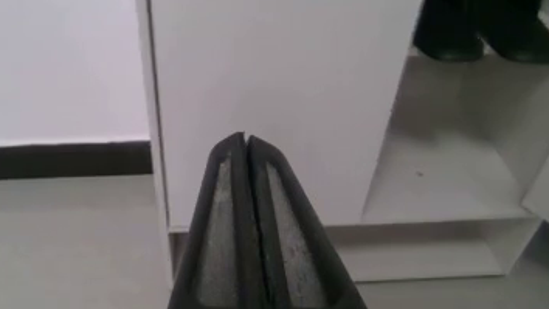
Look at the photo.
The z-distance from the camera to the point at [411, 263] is 81.7 centimetres.
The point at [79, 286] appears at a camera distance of 72.8 centimetres.
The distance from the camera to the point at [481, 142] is 82.7 centimetres.
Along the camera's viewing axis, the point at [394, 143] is 81.0 centimetres out.
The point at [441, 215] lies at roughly 71.8 centimetres from the camera.
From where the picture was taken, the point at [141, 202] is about 86.6 centimetres away.
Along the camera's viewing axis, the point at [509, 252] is 80.8 centimetres out.
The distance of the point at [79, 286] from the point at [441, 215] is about 52.9 centimetres.
